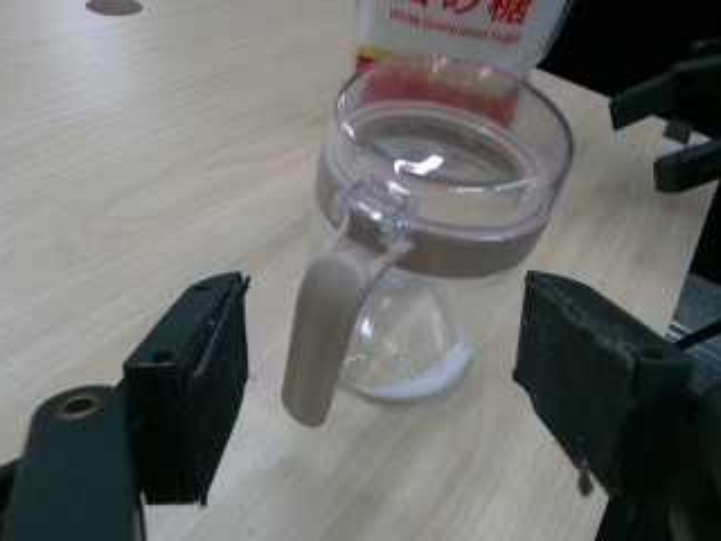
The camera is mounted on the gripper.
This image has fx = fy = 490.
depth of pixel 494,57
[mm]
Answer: approx. 279 millimeters
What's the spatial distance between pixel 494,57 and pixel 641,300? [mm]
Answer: approx. 159 millimeters
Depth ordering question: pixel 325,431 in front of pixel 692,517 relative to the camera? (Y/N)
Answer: N
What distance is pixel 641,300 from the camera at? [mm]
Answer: approx. 275 millimeters
